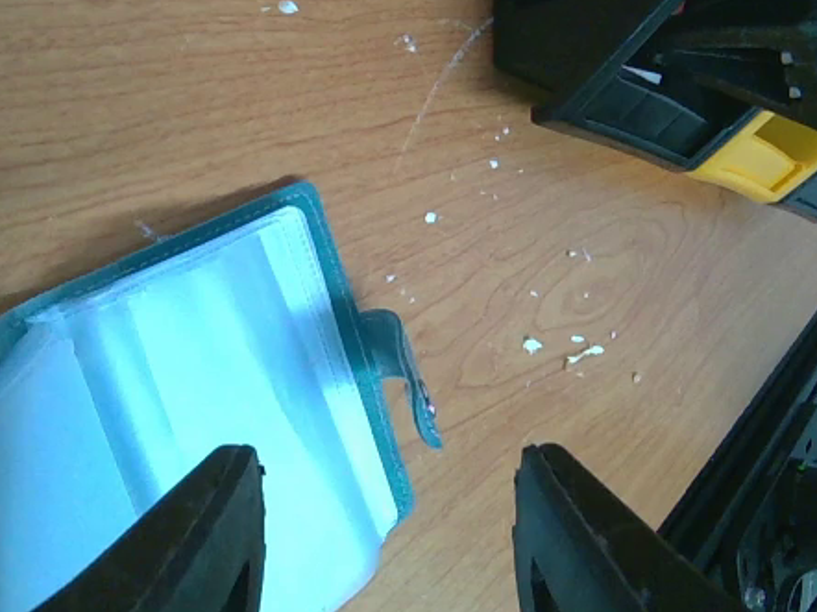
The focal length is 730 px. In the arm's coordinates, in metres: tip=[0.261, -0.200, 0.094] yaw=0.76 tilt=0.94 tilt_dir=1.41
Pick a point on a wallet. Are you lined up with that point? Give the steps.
Wallet: pixel (224, 335)
Going straight down, the gripper lands at: (138, 424)
Offset right in the picture ≈ 0.022 m
Offset up in the picture ≈ 0.016 m
Picture right, in the arm's axes = (cos(yaw), sin(yaw)) = (cos(0.76), sin(0.76)) = (0.725, 0.689)
Picture up, in the arm's axes = (-sin(yaw), cos(yaw)) = (-0.689, 0.725)
Move = offset right · picture right + offset up · picture up = 0.022 · (0.725, 0.689) + 0.016 · (-0.689, 0.725) = (0.005, 0.027) m
New position = tip + move = (0.261, -0.200) + (0.005, 0.027) = (0.266, -0.173) m
Distance to move = √(0.005² + 0.027²) = 0.027 m
Lined up (within 0.02 m)? 0.027 ≥ 0.02, so no
